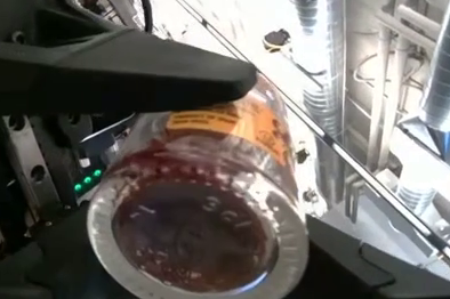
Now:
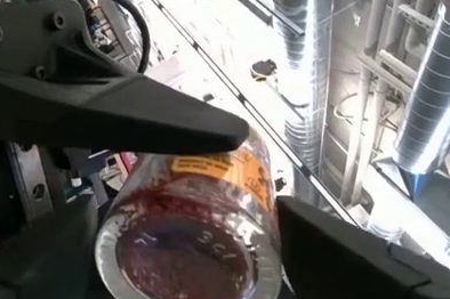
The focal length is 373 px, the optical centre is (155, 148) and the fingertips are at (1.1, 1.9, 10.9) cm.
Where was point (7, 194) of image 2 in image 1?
[7, 180]
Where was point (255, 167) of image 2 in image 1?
[268, 119]
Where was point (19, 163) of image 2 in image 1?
[13, 145]
